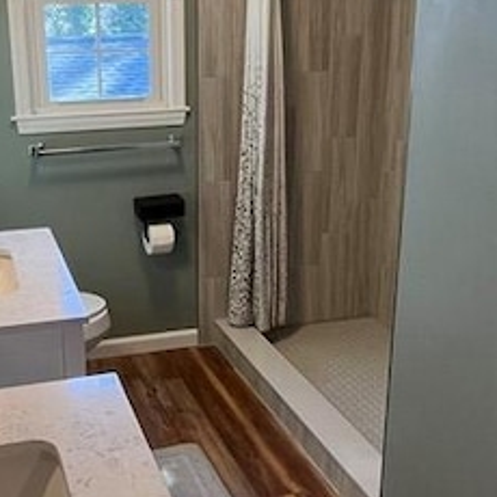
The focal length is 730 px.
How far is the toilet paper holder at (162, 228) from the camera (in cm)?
340.6
